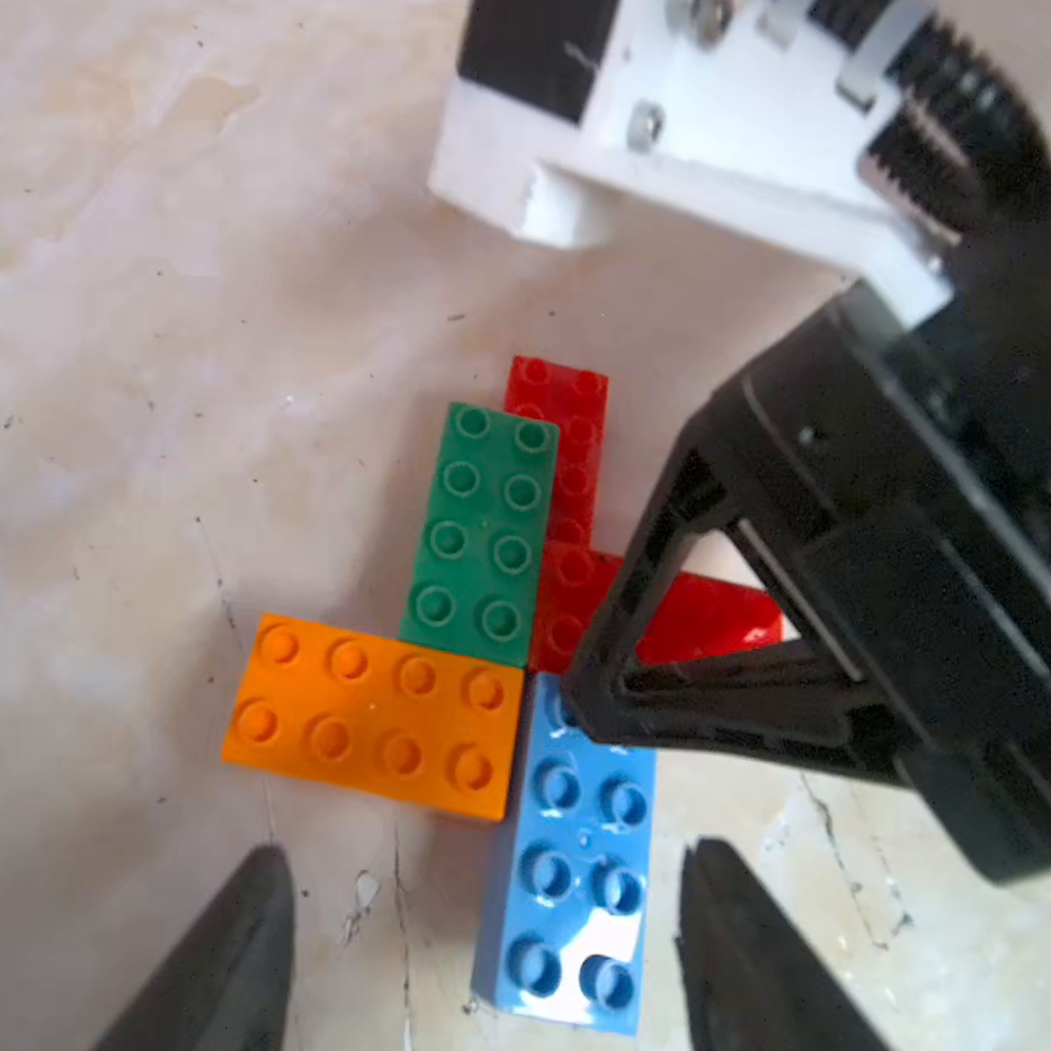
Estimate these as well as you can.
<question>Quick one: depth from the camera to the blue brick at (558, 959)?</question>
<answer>Somewhere near 0.150 meters.</answer>
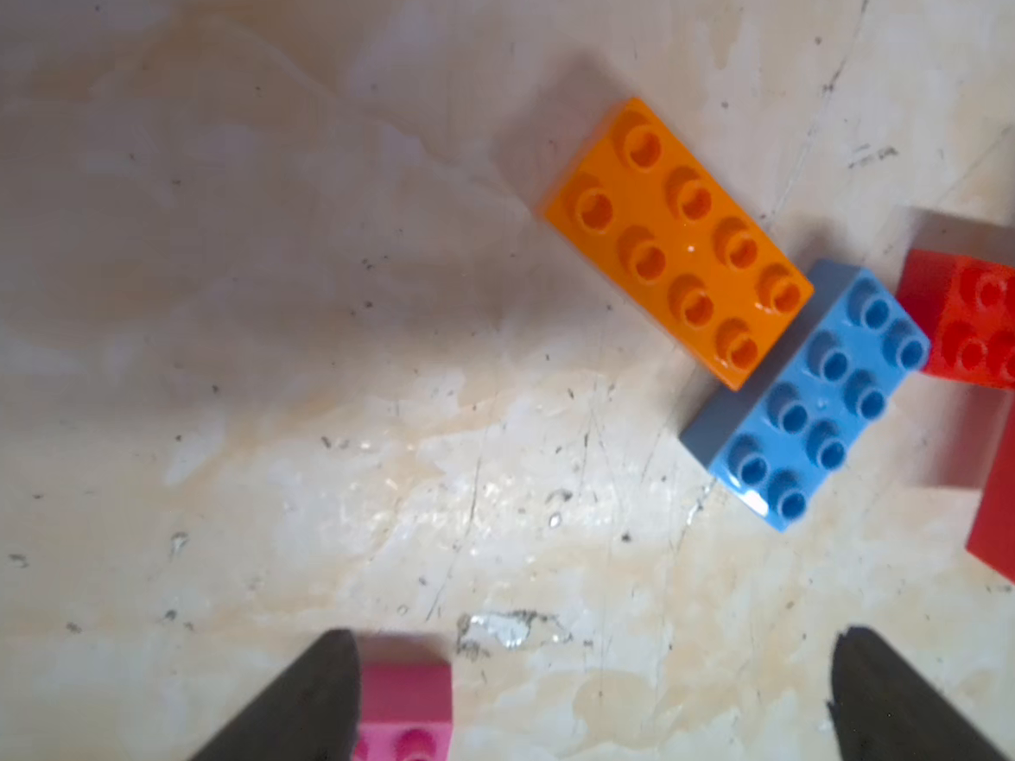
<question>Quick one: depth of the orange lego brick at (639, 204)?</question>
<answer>Somewhere near 0.128 meters.</answer>
